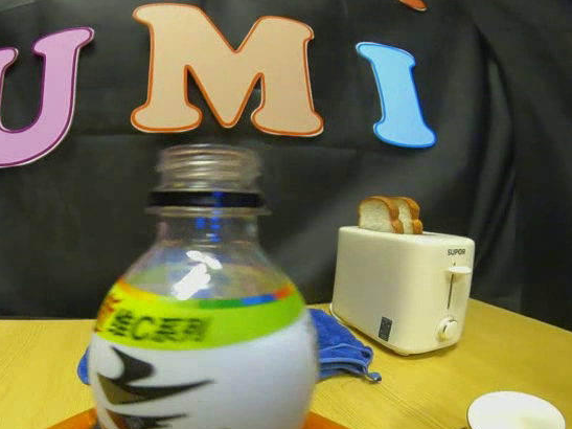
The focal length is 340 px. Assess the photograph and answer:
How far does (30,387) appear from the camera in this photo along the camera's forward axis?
22.3 centimetres

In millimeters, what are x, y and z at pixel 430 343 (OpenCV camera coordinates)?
(209, 185, 400)

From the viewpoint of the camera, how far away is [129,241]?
0.56 metres

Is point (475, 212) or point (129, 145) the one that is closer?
point (129, 145)

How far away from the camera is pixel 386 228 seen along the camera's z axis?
19.31 inches

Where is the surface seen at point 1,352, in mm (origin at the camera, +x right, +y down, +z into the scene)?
(-359, 194, 280)

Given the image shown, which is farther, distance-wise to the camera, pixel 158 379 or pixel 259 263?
pixel 259 263

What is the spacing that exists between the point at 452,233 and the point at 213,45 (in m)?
0.70

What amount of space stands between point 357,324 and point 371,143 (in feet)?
1.43

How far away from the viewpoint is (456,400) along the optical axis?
0.906ft

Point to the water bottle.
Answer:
[203,384]

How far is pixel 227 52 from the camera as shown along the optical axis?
1.889 ft

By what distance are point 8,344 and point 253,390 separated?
457 millimetres

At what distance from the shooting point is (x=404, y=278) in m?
0.41

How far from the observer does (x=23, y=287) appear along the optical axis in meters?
0.48

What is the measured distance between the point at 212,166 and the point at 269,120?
1.874 feet

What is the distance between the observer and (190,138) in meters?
0.57

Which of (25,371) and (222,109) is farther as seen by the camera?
(222,109)
